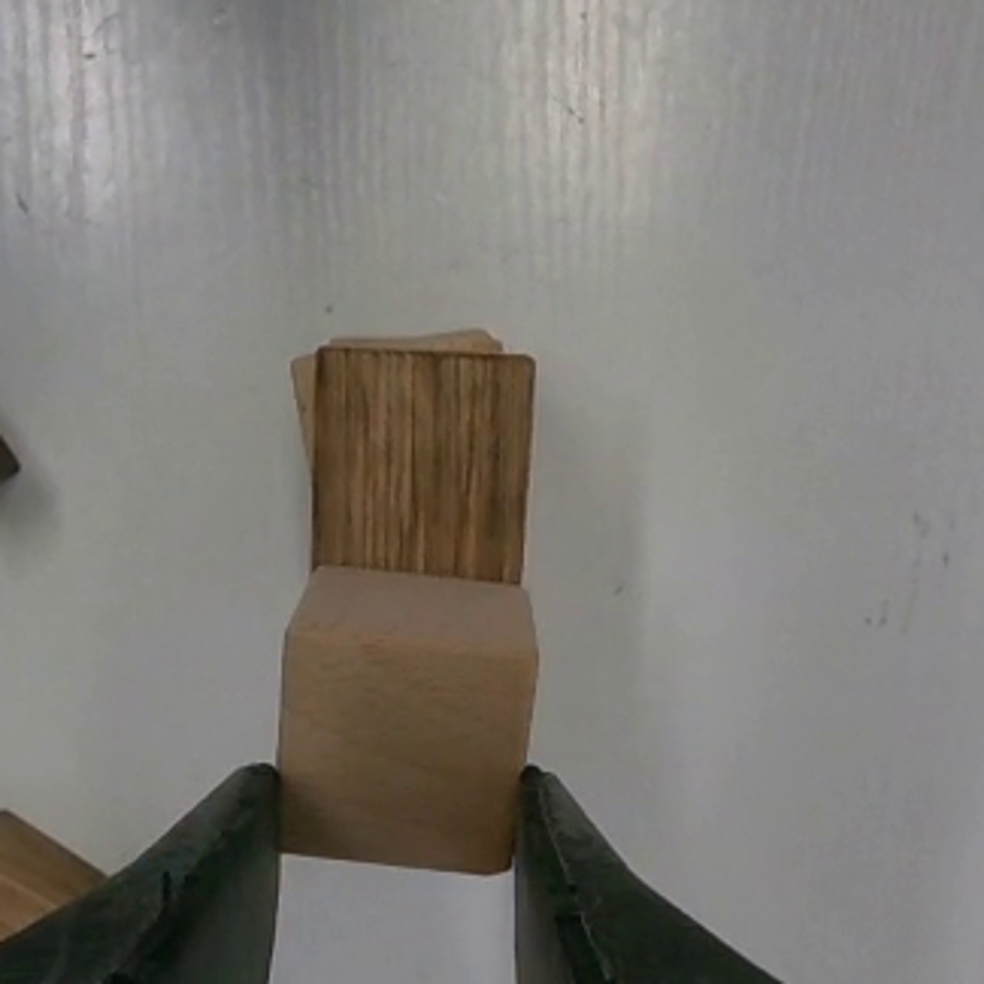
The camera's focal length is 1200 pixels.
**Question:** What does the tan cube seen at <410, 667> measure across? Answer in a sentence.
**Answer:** That'd be about 1.2 inches.

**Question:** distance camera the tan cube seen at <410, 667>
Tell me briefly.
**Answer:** About 5.5 inches from the camera.

